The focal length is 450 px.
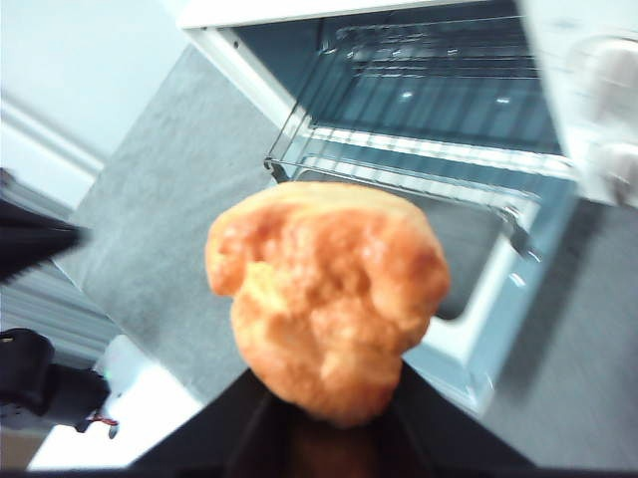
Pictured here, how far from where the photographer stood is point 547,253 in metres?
0.331

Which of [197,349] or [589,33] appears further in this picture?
[197,349]

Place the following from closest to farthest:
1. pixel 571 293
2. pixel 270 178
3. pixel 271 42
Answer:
pixel 571 293 < pixel 271 42 < pixel 270 178

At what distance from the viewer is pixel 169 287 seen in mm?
556

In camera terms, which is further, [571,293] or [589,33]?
[571,293]

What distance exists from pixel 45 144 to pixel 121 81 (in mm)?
299

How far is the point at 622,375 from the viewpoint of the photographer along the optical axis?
27.4 centimetres

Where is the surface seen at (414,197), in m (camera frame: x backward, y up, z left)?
(-0.418, 0.037, -0.081)

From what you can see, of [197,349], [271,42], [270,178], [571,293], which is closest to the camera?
[571,293]

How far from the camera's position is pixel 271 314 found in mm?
79

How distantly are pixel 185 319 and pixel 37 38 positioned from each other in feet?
3.793

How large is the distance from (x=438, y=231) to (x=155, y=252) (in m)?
0.396

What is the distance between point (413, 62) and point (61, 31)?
123.5 cm

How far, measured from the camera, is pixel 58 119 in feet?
4.420

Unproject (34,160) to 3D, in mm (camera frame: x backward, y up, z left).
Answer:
(-1335, 228, 865)

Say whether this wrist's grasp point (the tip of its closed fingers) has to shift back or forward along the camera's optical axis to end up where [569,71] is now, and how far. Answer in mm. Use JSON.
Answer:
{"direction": "forward", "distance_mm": 92}

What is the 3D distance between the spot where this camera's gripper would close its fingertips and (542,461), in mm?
229

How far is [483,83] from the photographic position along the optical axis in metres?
0.406

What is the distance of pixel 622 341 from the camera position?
28.2 cm

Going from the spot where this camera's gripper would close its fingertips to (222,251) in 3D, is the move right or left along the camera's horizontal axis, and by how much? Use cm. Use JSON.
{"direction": "left", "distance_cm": 2.0}

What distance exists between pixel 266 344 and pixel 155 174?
0.690 meters

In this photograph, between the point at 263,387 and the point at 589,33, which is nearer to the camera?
the point at 263,387

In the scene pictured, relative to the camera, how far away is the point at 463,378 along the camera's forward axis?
0.323 m

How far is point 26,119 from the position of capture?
1.290 meters

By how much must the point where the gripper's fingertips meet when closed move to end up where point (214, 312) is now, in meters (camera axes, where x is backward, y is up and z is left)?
(-0.371, -0.052, 0.124)

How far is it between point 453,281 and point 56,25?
54.70 inches

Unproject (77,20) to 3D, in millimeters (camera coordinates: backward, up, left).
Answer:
(-1284, 621, 712)
